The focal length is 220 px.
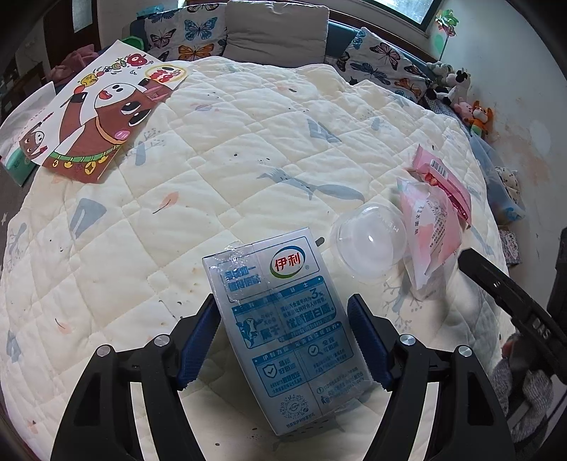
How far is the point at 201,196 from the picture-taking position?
0.180 m

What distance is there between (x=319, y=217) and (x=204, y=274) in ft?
0.352

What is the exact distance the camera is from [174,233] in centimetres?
16.3

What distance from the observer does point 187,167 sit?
0.624ft

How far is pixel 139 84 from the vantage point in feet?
0.688

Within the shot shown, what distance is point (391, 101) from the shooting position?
1.054ft

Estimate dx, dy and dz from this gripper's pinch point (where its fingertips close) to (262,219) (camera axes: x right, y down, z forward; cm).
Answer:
(-1.6, -5.3, 4.9)

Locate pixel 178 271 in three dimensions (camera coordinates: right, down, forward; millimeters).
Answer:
(-79, 23, 151)

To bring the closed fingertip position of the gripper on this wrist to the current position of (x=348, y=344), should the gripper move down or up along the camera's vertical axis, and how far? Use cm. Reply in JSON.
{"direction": "down", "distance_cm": 2.2}

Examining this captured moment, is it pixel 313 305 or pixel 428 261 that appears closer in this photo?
pixel 313 305

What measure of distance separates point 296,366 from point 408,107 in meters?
0.477

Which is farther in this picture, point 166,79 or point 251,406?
point 166,79

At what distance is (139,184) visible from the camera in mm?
174

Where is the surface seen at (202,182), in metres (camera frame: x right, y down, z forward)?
(-0.074, -0.054, 0.186)

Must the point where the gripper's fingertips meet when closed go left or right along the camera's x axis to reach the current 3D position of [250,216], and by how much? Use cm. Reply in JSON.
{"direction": "left", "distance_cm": 2.6}

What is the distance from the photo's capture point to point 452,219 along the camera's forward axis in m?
0.152

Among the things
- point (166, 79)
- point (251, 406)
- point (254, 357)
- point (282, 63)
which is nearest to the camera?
point (254, 357)

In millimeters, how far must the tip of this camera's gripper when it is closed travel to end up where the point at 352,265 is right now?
75

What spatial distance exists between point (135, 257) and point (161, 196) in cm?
6.0

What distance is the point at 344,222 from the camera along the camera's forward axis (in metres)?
0.191

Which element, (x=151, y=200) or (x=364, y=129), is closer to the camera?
(x=151, y=200)

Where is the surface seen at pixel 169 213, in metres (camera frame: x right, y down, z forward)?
(-0.097, -0.024, 0.169)

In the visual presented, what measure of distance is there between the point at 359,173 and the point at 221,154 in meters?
0.148

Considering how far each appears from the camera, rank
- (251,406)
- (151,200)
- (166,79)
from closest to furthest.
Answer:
(251,406)
(151,200)
(166,79)

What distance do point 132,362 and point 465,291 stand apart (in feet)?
1.019

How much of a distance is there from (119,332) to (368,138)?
0.346m

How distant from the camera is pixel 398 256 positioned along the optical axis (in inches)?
7.44
